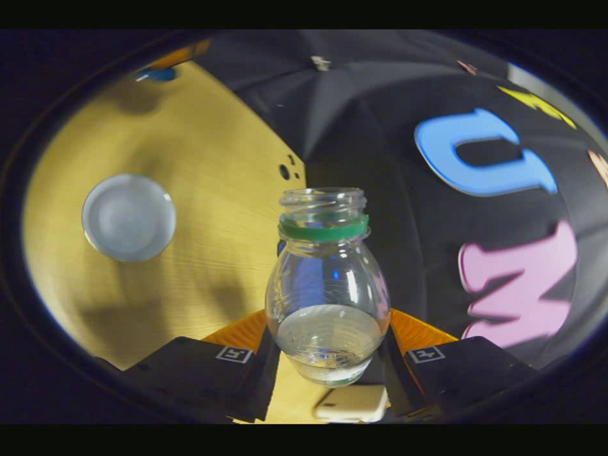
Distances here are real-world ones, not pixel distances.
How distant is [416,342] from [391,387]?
0.030 meters

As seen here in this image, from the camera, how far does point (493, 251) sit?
33.0 centimetres

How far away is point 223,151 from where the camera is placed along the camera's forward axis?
0.268 meters

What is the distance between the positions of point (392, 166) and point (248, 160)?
43.9 centimetres

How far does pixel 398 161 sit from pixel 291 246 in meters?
0.598

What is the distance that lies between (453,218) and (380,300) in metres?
0.470

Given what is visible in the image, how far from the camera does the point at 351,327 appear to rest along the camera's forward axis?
84mm

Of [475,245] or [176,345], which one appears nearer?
[176,345]

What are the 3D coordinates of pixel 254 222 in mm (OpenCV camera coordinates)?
(-73, -10, 306)

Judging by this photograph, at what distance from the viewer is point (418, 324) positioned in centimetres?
9.9

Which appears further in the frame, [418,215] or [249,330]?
[418,215]

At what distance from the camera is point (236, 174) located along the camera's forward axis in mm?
288

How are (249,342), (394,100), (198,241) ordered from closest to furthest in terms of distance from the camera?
(249,342), (198,241), (394,100)

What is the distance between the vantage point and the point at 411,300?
1.365 ft

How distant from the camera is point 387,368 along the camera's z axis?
7.8cm

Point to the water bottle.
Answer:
(327,285)

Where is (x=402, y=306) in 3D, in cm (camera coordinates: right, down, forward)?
(22.8, 20.2, 42.4)

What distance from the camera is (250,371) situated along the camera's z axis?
0.063 meters
